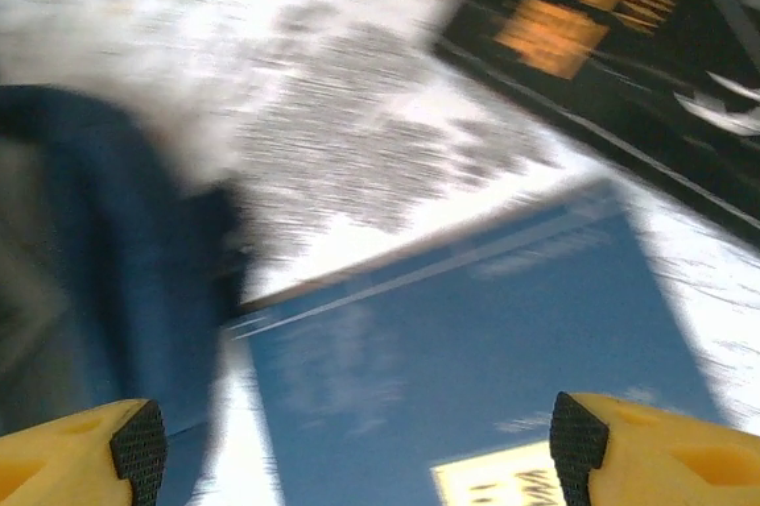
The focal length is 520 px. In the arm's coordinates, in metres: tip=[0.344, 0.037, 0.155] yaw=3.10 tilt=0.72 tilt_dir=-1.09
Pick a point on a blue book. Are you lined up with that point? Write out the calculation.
Blue book: at (479, 359)
Where the gripper would land if lowered straight down: (481, 359)
Gap right in the picture ~ -0.001 m
Gap up in the picture ~ 0.000 m
Picture right, in the arm's axes = (cos(yaw), sin(yaw)) = (cos(3.10), sin(3.10)) = (-0.999, 0.042)
Picture up, in the arm's axes = (-sin(yaw), cos(yaw)) = (-0.042, -0.999)
Move = gap right * picture right + gap up * picture up = -0.001 * (-0.999, 0.042) + 0.000 * (-0.042, -0.999) = (0.001, 0.000) m
Goal = tip + move = (0.344, 0.037) + (0.001, 0.000) = (0.345, 0.037) m
Distance to move = sqrt(0.001**2 + 0.000**2) = 0.001 m
Lined up (within 0.02 m)? 0.001 < 0.02, so yes
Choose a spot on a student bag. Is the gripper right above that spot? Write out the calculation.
Student bag: at (71, 266)
Where the gripper would land if lowered straight down: (481, 359)
Gap right in the picture ~ -0.160 m
Gap up in the picture ~ 0.041 m
Picture right, in the arm's axes = (cos(yaw), sin(yaw)) = (cos(3.10), sin(3.10)) = (-0.999, 0.042)
Picture up, in the arm's axes = (-sin(yaw), cos(yaw)) = (-0.042, -0.999)
Move = gap right * picture right + gap up * picture up = -0.160 * (-0.999, 0.042) + 0.041 * (-0.042, -0.999) = (0.158, -0.048) m
Goal = tip + move = (0.344, 0.037) + (0.158, -0.048) = (0.502, -0.011) m
Distance to move = sqrt(0.158**2 + (-0.048)**2) = 0.165 m
Lined up (within 0.02 m)? 0.165 >= 0.02, so no
